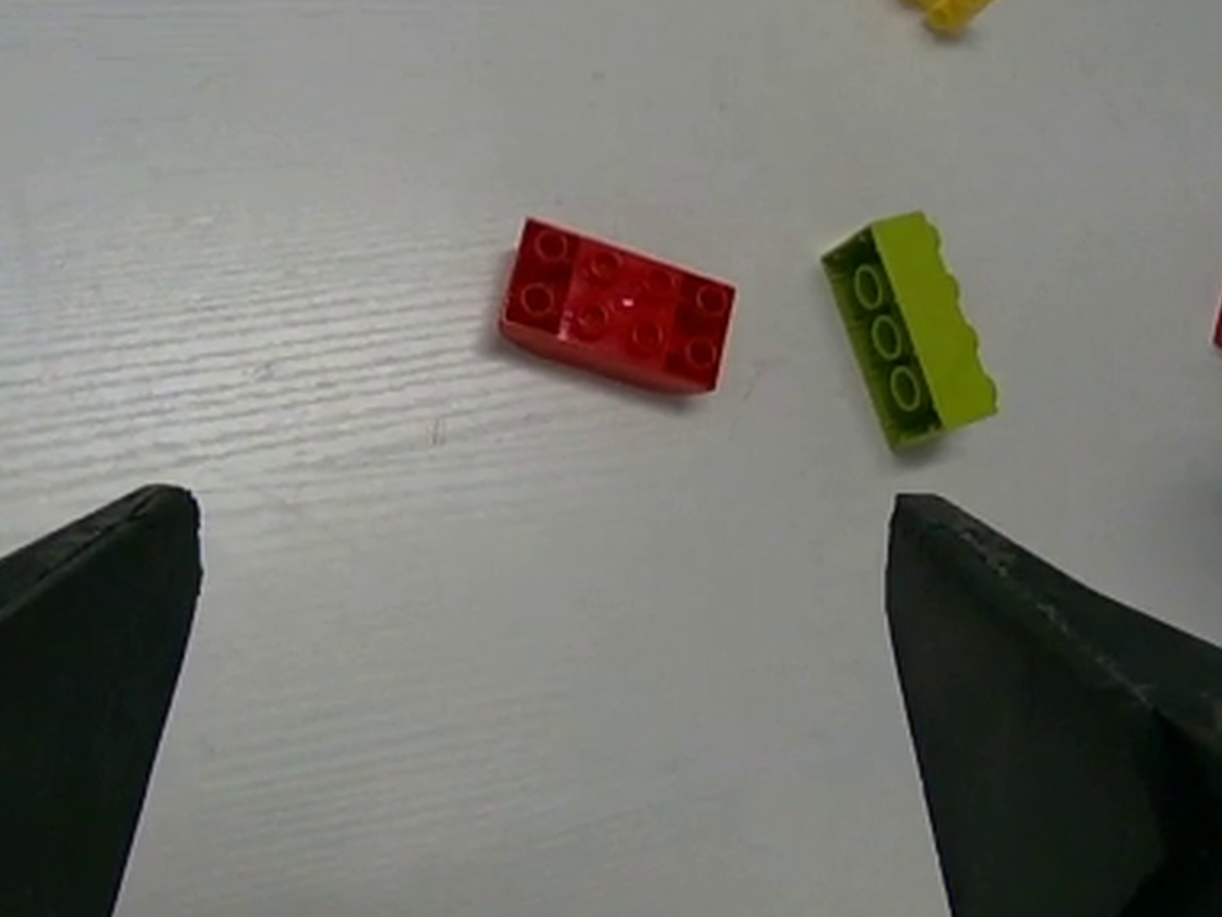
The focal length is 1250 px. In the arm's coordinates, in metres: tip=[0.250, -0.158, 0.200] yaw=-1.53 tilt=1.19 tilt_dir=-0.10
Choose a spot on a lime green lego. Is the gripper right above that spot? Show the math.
Lime green lego: at (892, 284)
Where the gripper would land: (334, 639)
Offset right in the image ≈ 0.152 m
Offset up in the image ≈ 0.104 m
Image right, in the arm's axes = (cos(yaw), sin(yaw)) = (cos(-1.53), sin(-1.53)) = (0.041, -0.999)
Image up, in the arm's axes = (-sin(yaw), cos(yaw)) = (0.999, 0.041)
Move = offset right * image right + offset up * image up = 0.152 * (0.041, -0.999) + 0.104 * (0.999, 0.041) = (0.110, -0.148) m
New position = tip + move = (0.250, -0.158) + (0.110, -0.148) = (0.360, -0.306) m
Distance to move = sqrt(0.110^2 + (-0.148)^2) = 0.184 m
Lined up (within 0.02 m)? 0.184 >= 0.02, so no
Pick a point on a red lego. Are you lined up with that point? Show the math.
Red lego: at (609, 310)
Where the gripper would land: (334, 639)
Offset right in the image ≈ 0.067 m
Offset up in the image ≈ 0.088 m
Image right, in the arm's axes = (cos(yaw), sin(yaw)) = (cos(-1.53), sin(-1.53)) = (0.041, -0.999)
Image up, in the arm's axes = (-sin(yaw), cos(yaw)) = (0.999, 0.041)
Move = offset right * image right + offset up * image up = 0.067 * (0.041, -0.999) + 0.088 * (0.999, 0.041) = (0.091, -0.063) m
New position = tip + move = (0.250, -0.158) + (0.091, -0.063) = (0.341, -0.221) m
Distance to move = sqrt(0.091^2 + (-0.063)^2) = 0.111 m
Lined up (within 0.02 m)? 0.111 >= 0.02, so no
